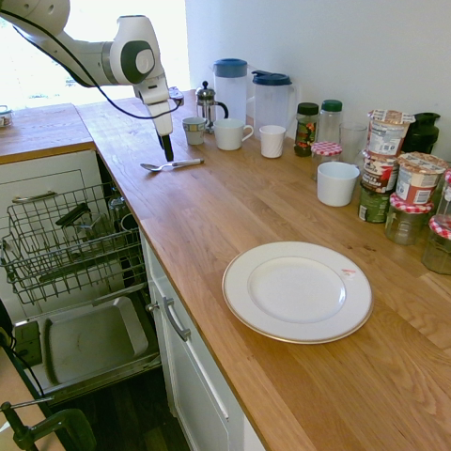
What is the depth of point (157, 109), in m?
0.858
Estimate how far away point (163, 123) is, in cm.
87.4
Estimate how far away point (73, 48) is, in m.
0.760
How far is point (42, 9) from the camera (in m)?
0.549
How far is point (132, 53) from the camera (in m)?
0.752
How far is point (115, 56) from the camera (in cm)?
74.8
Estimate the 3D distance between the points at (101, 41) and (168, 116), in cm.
20.7
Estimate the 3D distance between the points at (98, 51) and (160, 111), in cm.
17.6
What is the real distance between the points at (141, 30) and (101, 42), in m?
0.092
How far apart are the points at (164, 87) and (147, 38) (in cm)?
10.9
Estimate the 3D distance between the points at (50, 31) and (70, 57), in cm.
17.5
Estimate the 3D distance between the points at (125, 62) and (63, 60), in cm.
12.7
